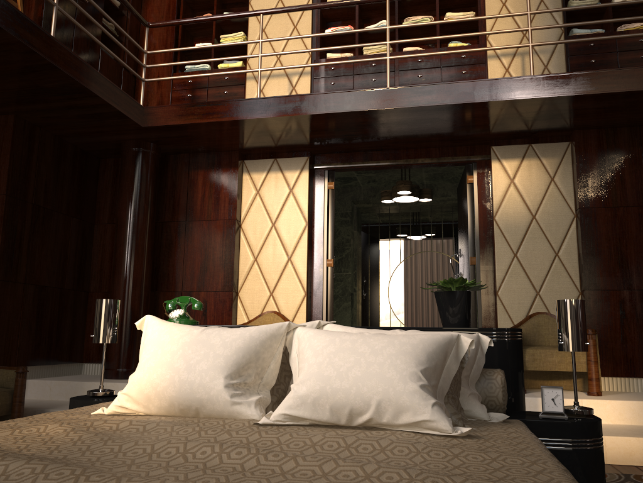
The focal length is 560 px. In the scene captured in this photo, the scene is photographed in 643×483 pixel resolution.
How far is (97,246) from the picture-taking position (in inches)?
195

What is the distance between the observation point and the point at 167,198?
16.0ft

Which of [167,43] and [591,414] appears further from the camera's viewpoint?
[167,43]

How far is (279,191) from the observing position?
477cm

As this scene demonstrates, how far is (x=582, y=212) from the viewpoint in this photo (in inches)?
162

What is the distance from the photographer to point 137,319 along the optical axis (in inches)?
174

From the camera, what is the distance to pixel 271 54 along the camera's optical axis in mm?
4222

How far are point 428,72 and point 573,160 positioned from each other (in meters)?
1.39

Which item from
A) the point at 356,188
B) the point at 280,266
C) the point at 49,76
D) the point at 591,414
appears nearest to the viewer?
the point at 591,414

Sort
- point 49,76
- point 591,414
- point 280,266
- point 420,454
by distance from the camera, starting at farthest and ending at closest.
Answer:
point 280,266, point 49,76, point 591,414, point 420,454

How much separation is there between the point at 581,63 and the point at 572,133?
0.64m

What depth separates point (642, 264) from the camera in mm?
3980

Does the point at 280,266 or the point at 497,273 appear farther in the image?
the point at 280,266

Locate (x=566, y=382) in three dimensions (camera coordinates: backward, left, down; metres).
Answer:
(-3.93, -1.73, 0.99)

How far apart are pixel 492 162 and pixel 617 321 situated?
1.49 meters

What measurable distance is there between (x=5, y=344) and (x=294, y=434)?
350 cm

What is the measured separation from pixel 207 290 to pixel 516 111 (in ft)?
9.10

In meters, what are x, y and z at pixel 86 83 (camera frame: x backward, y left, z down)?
(-3.65, 1.54, -1.03)

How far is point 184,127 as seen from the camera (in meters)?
4.32

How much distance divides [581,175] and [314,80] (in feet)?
7.71

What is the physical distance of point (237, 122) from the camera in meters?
4.19

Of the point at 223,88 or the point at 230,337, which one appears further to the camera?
the point at 223,88

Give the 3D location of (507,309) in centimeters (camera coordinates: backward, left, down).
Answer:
(-421, -141, 52)
